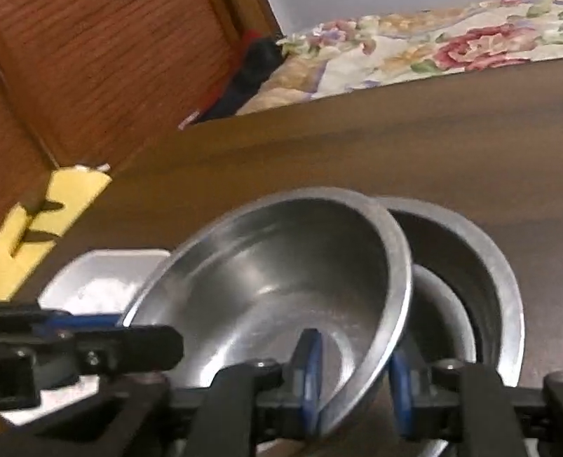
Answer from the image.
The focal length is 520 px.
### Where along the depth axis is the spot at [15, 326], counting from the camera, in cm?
~22.6 cm.

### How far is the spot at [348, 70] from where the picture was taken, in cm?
~126.1 cm.

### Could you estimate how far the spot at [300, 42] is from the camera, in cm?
~140.7 cm.

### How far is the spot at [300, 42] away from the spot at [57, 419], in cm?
~144.2 cm.

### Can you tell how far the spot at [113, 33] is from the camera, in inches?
~43.9 in.

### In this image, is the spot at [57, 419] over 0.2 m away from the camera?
No.

